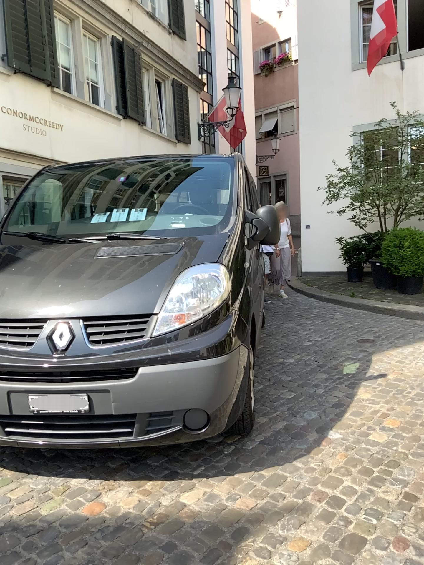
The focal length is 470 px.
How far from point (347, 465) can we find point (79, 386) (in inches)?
58.5

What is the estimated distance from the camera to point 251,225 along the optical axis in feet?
10.5

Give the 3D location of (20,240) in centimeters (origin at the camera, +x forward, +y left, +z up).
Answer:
(314, 129, 27)

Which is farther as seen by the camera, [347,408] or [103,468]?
[347,408]

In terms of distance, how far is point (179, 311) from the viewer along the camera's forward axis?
99.5 inches

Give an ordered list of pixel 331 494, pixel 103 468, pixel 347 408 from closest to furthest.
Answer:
pixel 331 494
pixel 103 468
pixel 347 408

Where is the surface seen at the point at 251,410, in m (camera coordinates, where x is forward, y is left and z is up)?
(3.00, -0.25, -0.83)

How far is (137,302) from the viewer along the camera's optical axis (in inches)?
103

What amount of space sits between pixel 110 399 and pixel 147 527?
1.97 ft

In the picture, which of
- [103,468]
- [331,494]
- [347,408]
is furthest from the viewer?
[347,408]

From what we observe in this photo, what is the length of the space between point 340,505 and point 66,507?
1.31 metres

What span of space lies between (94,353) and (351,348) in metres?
3.11

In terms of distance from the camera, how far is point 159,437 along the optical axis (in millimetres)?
2439

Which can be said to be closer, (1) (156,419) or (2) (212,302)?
(1) (156,419)

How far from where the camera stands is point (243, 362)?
2500mm

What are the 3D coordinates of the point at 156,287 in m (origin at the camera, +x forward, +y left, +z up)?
(2.73, 0.33, -0.04)

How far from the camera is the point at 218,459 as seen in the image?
8.74 ft

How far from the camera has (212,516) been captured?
84.4 inches

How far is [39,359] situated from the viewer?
2398mm

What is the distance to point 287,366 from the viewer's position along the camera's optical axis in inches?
167

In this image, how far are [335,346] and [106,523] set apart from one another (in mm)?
3227

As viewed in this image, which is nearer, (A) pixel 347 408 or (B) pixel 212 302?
(B) pixel 212 302

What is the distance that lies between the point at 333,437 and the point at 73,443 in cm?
153
